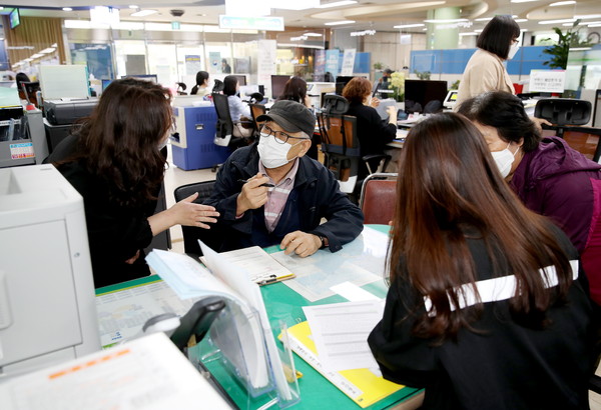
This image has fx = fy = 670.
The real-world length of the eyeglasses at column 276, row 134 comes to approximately 14 cm.
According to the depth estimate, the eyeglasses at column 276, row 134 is 204 cm from the camera.
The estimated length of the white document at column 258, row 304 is 33 cm.
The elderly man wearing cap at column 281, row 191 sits 206 cm from the camera.
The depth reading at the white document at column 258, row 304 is 121 cm.
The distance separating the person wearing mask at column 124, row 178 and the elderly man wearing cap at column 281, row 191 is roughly 50 cm.
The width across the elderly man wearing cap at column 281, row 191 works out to 44 cm.
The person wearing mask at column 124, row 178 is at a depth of 178 cm.
